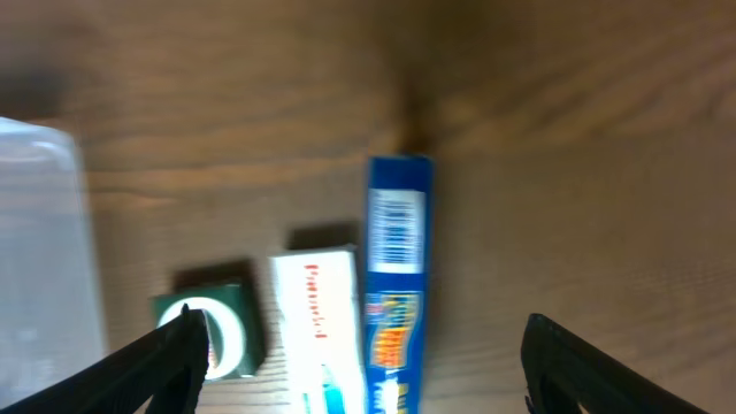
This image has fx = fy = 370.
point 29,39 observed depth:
26.5 cm
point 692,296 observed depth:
24.3 cm
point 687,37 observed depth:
23.4 cm
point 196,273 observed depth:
26.7 cm
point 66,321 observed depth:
27.6 cm
